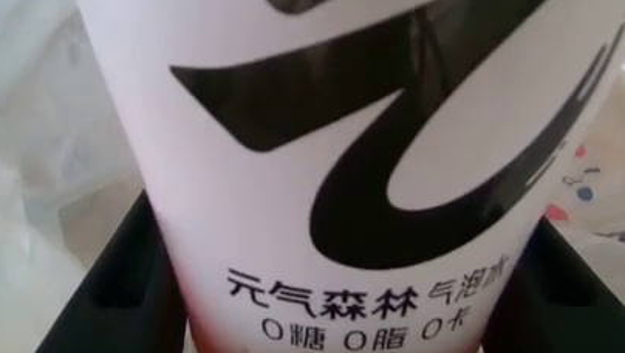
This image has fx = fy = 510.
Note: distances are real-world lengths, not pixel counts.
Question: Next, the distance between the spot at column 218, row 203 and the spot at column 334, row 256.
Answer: Approximately 1.6 centimeters.

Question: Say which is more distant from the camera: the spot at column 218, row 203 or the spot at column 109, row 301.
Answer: That's the spot at column 109, row 301.

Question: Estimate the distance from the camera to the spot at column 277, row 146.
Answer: Roughly 5.4 centimeters.

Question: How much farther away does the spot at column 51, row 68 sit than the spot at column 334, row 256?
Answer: It's 11.0 centimeters farther away.

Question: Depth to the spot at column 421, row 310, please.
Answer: Its depth is about 7.2 centimeters.

